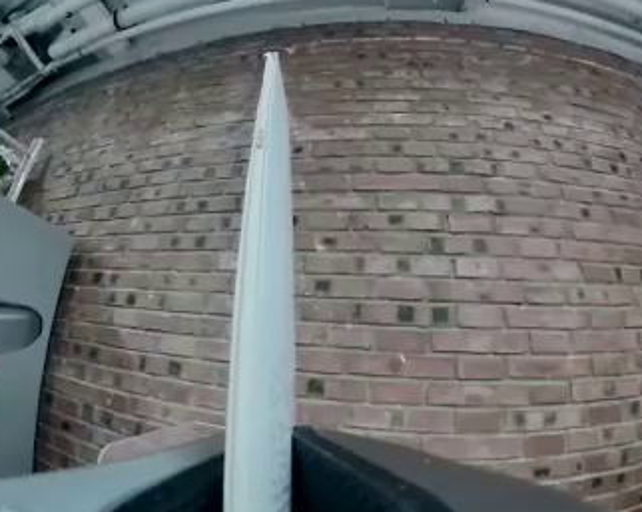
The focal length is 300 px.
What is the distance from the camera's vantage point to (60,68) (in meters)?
1.319

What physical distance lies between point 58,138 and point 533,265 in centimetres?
192.9

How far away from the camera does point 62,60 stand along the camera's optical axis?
3.537 feet

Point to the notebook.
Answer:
[262,367]

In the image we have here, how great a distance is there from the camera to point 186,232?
2.678 feet

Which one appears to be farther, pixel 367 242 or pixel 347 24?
pixel 347 24

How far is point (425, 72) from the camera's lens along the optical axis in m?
0.956

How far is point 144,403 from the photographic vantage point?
2.133 feet

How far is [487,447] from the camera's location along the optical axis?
0.555m

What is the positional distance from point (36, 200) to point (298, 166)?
1.162 meters

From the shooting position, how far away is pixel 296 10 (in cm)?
112.8

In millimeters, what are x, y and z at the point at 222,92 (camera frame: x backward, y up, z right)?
(-1025, 619, -356)

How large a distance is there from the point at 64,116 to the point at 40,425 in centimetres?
145.1

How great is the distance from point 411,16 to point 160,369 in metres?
1.595

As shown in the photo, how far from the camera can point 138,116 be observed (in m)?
1.047

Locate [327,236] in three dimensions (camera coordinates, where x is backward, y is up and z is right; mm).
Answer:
(-767, 51, 18)

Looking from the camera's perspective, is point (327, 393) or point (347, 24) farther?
point (347, 24)

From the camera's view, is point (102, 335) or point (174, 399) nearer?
point (174, 399)
